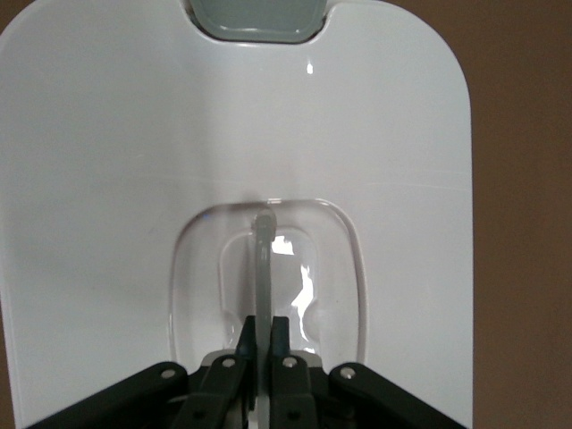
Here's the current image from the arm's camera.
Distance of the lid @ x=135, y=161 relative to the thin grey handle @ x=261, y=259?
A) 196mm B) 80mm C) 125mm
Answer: B) 80mm
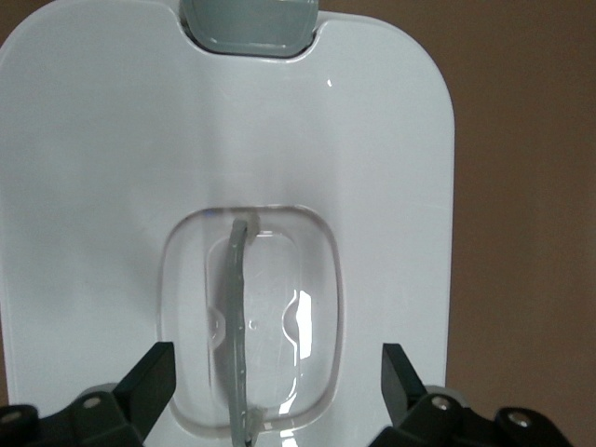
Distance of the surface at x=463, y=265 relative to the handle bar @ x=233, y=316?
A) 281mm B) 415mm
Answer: A) 281mm
